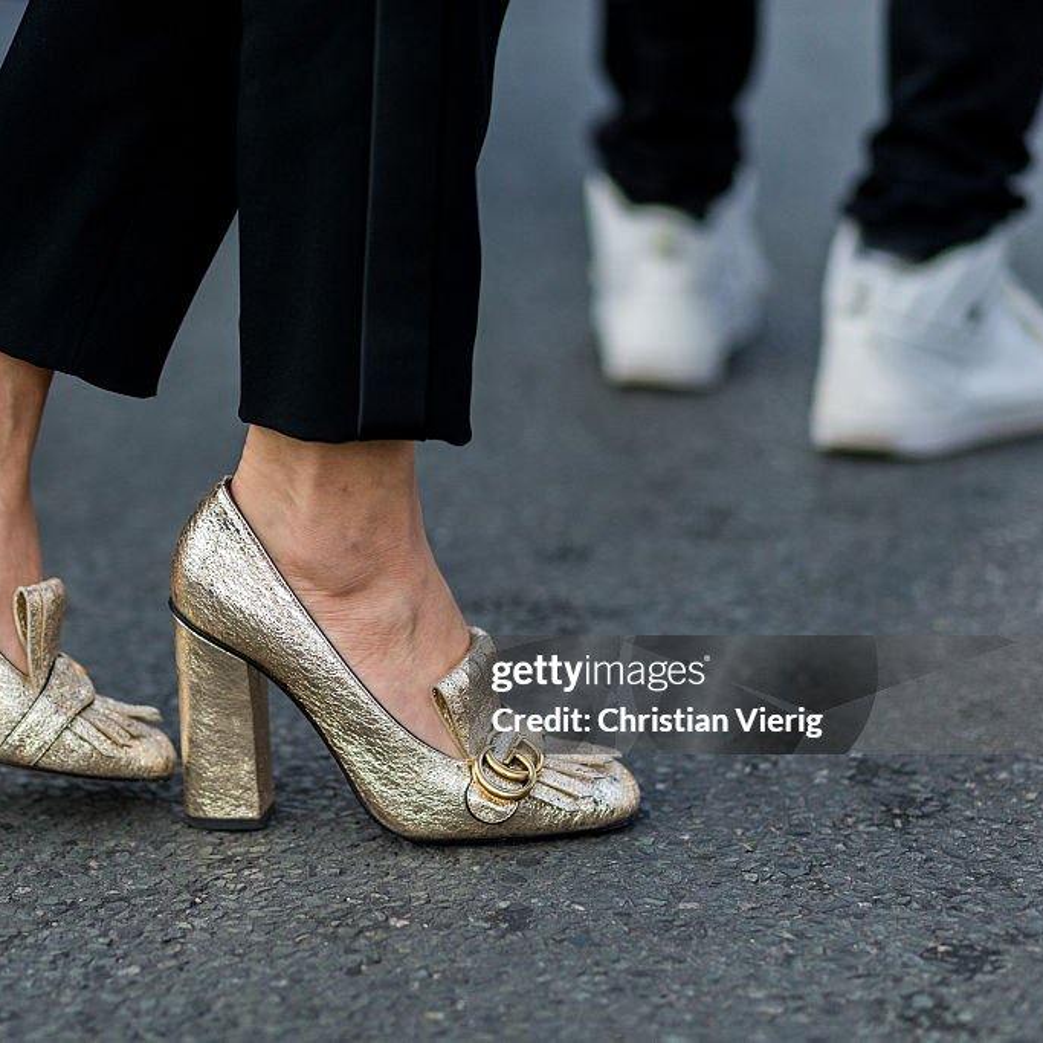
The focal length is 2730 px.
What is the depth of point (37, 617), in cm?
130.2
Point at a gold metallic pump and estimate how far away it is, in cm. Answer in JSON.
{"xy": [344, 713], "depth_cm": 128.2}
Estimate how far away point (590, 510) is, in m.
1.774
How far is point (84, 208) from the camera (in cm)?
126.9
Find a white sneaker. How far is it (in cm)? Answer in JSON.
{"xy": [672, 286], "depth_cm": 200.3}
